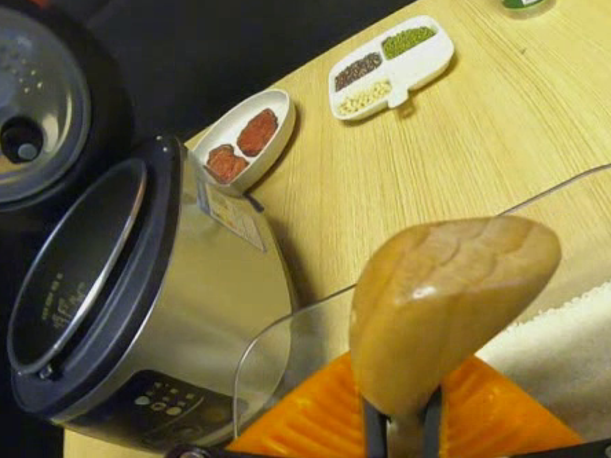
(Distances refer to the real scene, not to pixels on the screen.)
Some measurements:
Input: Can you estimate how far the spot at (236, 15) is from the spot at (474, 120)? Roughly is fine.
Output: approx. 48cm
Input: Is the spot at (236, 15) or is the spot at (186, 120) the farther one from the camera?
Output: the spot at (186, 120)
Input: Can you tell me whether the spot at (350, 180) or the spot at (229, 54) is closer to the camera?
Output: the spot at (350, 180)
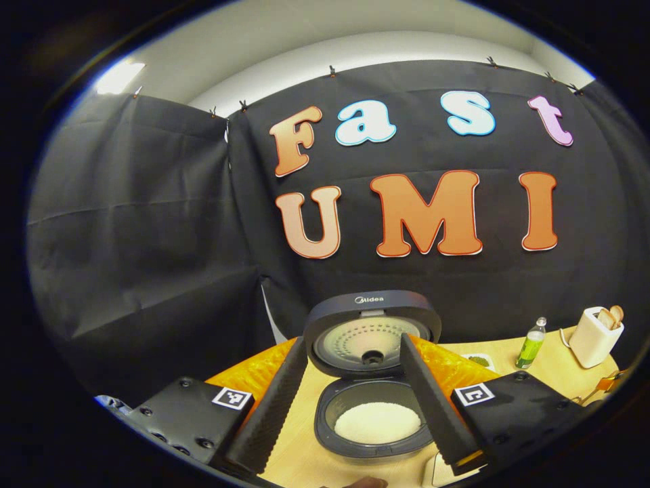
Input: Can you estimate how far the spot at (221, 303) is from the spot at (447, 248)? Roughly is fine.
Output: approx. 95cm
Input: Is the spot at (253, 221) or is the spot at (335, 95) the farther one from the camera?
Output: the spot at (253, 221)
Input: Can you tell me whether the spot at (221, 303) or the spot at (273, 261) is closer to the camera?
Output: the spot at (221, 303)
